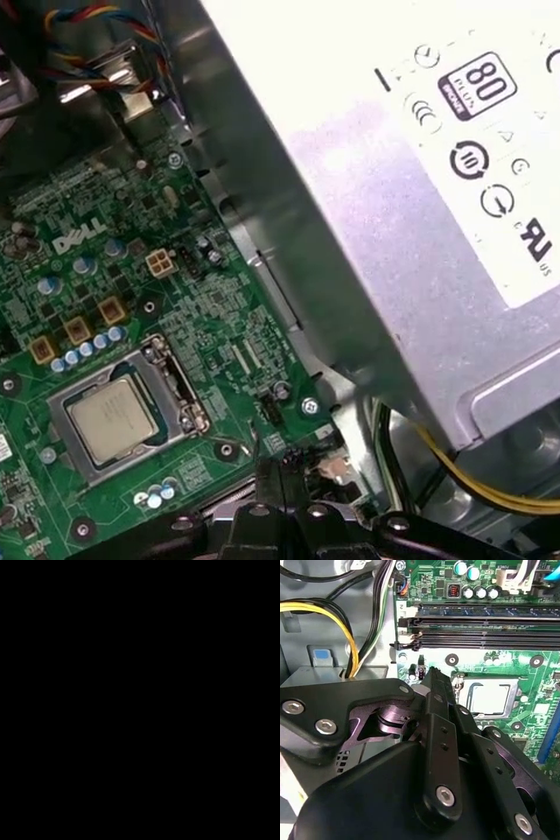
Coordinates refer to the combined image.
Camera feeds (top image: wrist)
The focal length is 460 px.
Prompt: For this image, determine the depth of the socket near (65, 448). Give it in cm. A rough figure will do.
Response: 21 cm

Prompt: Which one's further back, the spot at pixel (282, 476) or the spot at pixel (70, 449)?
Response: The spot at pixel (70, 449)

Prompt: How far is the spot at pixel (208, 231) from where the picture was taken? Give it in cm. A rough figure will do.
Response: 22 cm

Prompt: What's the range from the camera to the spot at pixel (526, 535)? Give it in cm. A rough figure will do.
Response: 21 cm

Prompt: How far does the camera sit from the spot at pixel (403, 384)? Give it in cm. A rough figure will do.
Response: 9 cm

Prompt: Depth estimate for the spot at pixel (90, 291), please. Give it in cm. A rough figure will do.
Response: 21 cm

